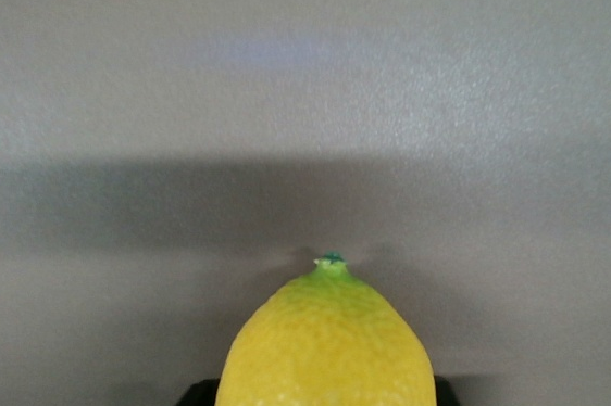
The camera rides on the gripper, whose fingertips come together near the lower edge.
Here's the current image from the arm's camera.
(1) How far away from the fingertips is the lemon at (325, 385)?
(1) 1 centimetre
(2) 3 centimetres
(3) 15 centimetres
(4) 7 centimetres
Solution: 4
